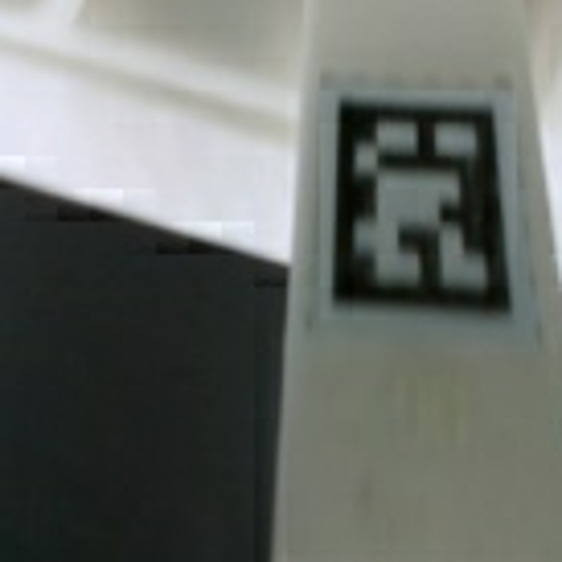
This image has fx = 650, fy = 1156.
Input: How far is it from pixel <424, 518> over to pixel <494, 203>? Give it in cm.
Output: ~2.9 centimeters
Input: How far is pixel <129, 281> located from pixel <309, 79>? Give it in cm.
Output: ~12.4 centimeters
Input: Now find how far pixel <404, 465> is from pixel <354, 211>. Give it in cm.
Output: ~2.1 centimeters
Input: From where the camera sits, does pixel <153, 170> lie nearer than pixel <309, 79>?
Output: no
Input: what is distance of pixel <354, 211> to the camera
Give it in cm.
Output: ~8.0 centimeters
